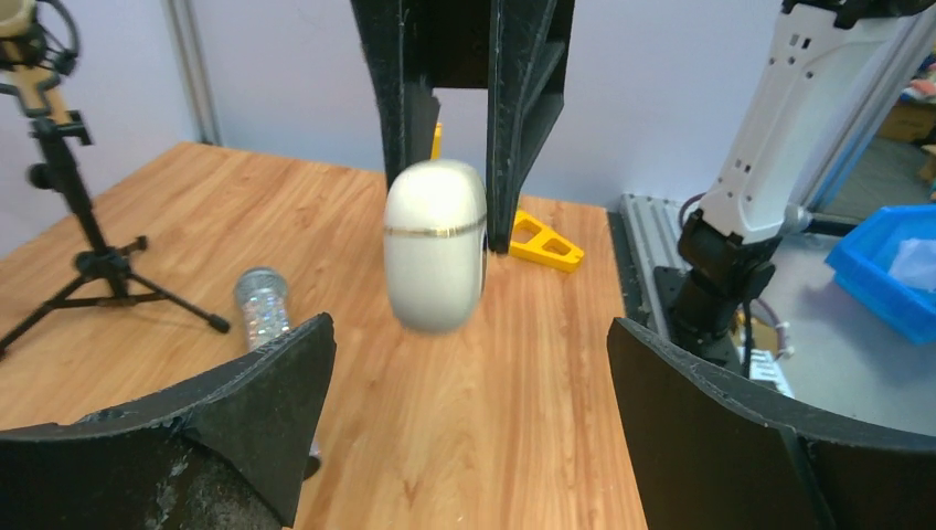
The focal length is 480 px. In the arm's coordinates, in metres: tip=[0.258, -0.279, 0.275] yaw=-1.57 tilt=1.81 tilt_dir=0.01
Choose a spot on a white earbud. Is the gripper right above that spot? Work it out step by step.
White earbud: at (437, 207)
Going straight down, the gripper lands at: (472, 325)
Offset right in the image ≈ -0.012 m
Offset up in the image ≈ -0.012 m, after correcting for the viewing angle (in raw pixels, the point is above the landing spot)
Image right, in the arm's axes = (cos(yaw), sin(yaw)) = (cos(-1.57), sin(-1.57)) = (0.001, -1.000)
Image up, in the arm's axes = (-sin(yaw), cos(yaw)) = (1.000, 0.001)
Move = offset right × image right + offset up × image up = -0.012 × (0.001, -1.000) + (-0.012) × (1.000, 0.001) = (-0.012, 0.012) m
Target = tip + move = (0.258, -0.279) + (-0.012, 0.012) = (0.246, -0.267) m
Length of the move = √((-0.012)² + 0.012²) = 0.017 m
Lined up (within 0.02 m)? 0.017 < 0.02, so yes
